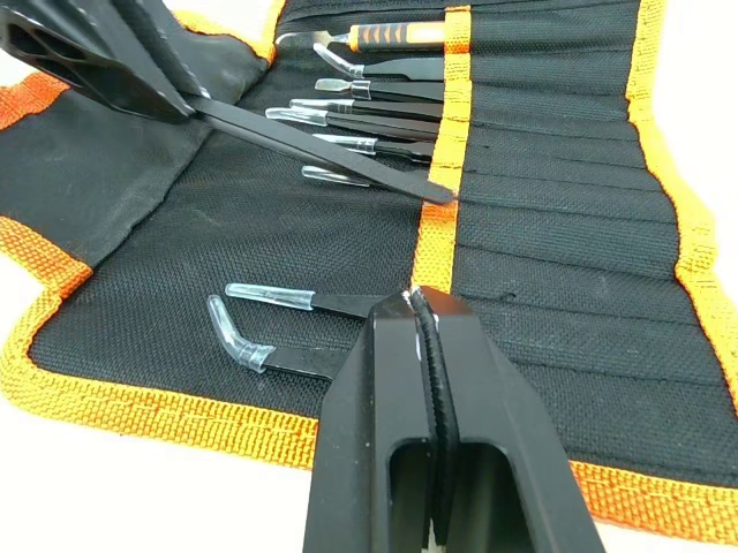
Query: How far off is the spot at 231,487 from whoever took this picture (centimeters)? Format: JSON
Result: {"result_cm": 9.3}
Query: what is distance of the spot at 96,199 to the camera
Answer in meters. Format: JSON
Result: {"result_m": 0.136}
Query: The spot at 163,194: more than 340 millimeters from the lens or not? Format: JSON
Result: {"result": false}
